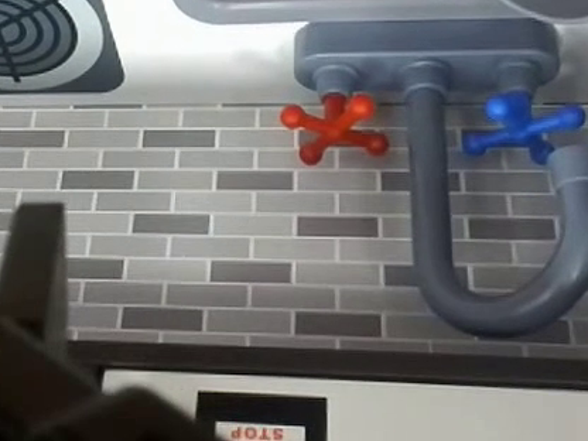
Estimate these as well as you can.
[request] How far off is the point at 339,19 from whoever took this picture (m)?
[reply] 0.521 metres
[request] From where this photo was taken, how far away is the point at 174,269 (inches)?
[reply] 21.7 inches
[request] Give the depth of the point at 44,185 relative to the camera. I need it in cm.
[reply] 57.9 centimetres
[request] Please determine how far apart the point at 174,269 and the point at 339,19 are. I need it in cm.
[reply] 15.7 centimetres
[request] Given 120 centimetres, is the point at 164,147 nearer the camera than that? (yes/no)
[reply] Yes
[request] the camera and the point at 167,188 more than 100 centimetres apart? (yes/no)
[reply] No
